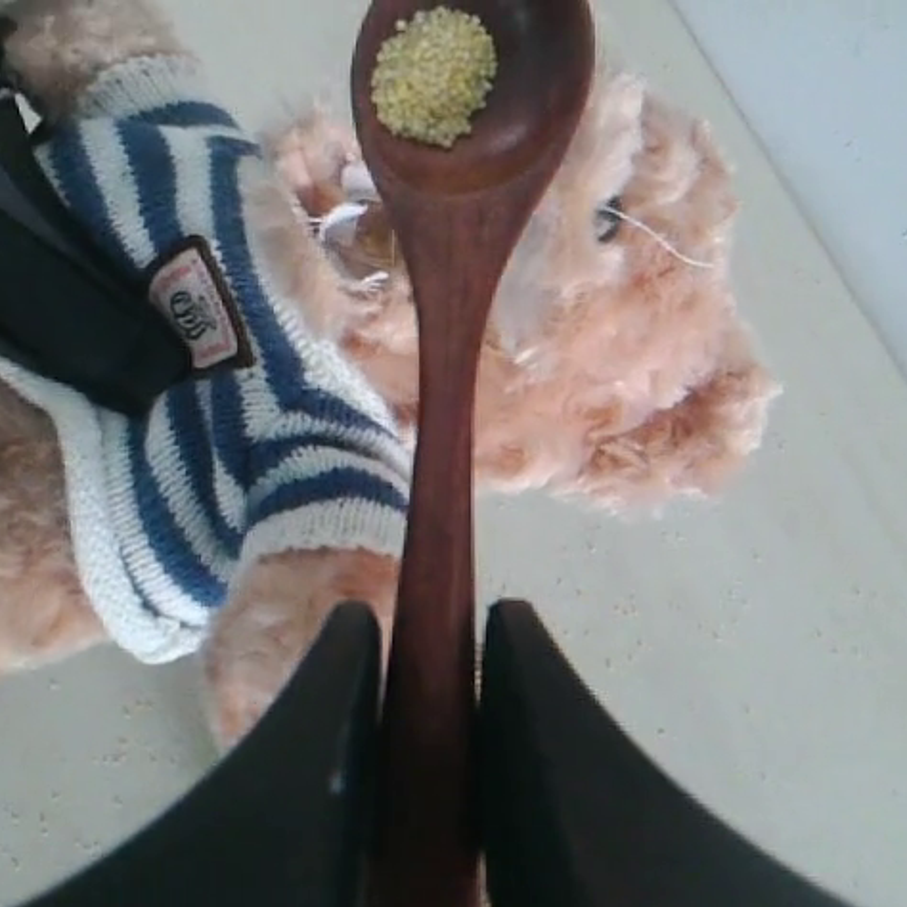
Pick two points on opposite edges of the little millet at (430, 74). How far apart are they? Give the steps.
Actual span ≈ 1.7 cm
Edges: (378, 60), (490, 90)
Span in pixels = √((490 − 378)² + (90 − 60)²) = 116 px
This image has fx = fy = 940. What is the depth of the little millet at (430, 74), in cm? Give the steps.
Distance = focal length × actual span ÷ span in pixels = 940 × 1.7 ÷ 116 = 13.8 cm
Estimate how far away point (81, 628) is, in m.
0.22
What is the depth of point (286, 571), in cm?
19.1
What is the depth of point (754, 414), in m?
0.24
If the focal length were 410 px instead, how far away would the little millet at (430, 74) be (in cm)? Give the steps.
Distance = focal length × actual span ÷ span in pixels = 410 × 1.7 ÷ 116 = 6.0 cm
